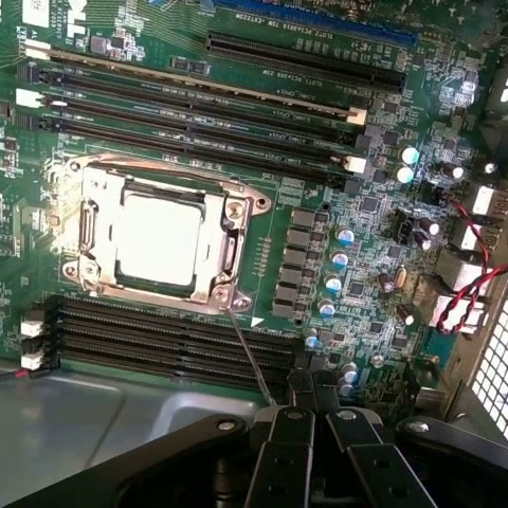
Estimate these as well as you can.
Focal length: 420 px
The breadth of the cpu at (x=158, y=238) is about 4cm.
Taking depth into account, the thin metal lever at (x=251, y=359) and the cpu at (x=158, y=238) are 8cm apart.
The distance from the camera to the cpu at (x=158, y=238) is 21cm.
